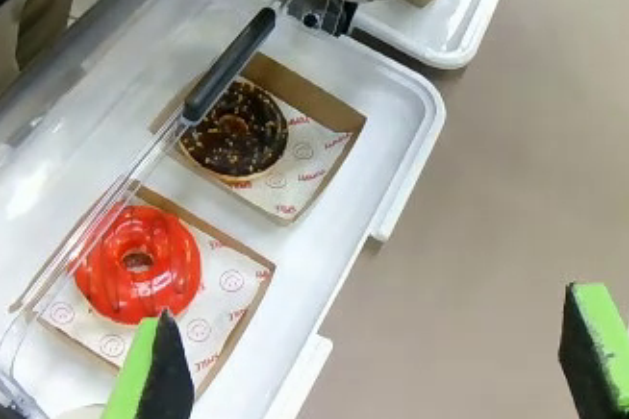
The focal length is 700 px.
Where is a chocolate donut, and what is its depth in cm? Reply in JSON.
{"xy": [241, 135], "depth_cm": 57.2}
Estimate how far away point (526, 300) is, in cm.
57.2
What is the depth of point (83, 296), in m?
0.481
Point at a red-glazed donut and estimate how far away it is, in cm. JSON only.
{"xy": [139, 273], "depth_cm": 47.6}
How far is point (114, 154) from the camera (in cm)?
56.3
